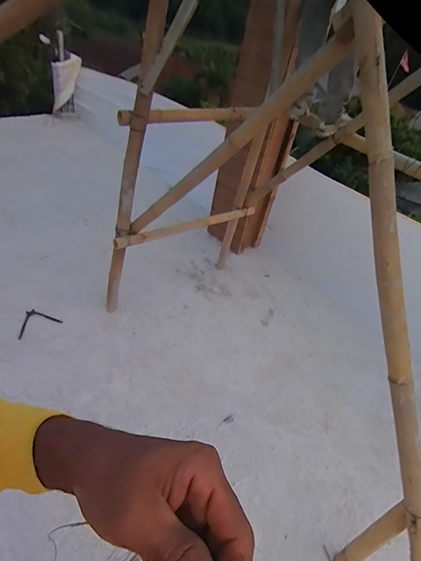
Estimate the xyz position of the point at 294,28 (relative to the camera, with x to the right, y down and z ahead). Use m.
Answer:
(0.377, -1.124, 1.511)

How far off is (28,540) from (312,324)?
173.5 centimetres

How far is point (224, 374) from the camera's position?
6.033 feet

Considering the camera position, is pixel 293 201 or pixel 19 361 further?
pixel 293 201

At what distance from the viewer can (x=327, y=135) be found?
1.530 meters

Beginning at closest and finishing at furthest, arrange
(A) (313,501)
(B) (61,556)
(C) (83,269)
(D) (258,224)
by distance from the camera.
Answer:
1. (B) (61,556)
2. (A) (313,501)
3. (C) (83,269)
4. (D) (258,224)

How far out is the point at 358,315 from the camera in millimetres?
2195

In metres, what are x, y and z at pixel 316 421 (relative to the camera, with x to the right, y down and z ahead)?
(0.552, 0.730, 1.756)

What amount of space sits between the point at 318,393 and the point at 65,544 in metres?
1.327

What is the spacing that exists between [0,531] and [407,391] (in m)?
1.409

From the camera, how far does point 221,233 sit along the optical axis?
2.573m

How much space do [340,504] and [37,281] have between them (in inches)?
79.31

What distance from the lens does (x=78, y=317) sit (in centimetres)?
195.6

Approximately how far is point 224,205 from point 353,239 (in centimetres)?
100.7

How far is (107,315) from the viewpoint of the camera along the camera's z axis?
202.6 cm

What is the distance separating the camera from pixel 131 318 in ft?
6.732

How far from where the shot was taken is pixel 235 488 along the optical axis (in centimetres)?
143.3

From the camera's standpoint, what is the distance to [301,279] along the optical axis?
2522mm

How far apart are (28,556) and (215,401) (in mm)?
921

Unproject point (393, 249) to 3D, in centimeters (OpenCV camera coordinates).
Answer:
(41.8, -7.0, 77.3)

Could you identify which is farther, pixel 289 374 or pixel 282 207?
pixel 282 207

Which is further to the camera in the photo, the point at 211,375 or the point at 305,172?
the point at 305,172

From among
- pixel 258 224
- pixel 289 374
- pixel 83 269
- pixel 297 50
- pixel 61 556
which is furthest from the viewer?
pixel 258 224
